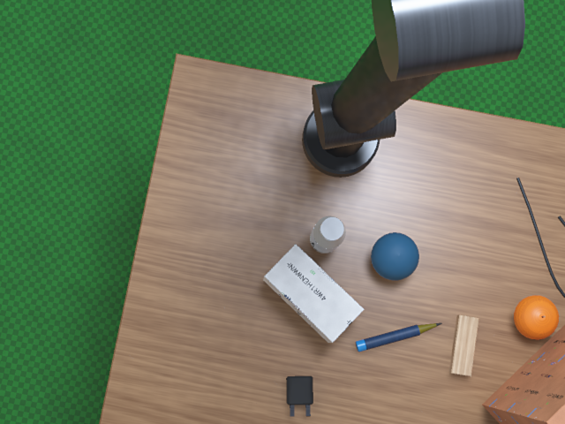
Q: Which of the bottle at (327, 234) and the surface at (172, 64) is the camera farther from?
A: the surface at (172, 64)
Q: I'd like to know the distance between the box at (312, 294) and the block at (463, 345).
A: 0.23 m
Q: how far away is the block at (463, 345) from the camera in this shot
A: 1.37 m
Q: What's the range from the camera to the ball at (395, 256)?
A: 1.33 m
Q: I'd like the distance from the camera to the box at (312, 294).
A: 1.31 m
Q: If I'm looking through this camera, how far away is the surface at (397, 121)?
A: 1.43 m
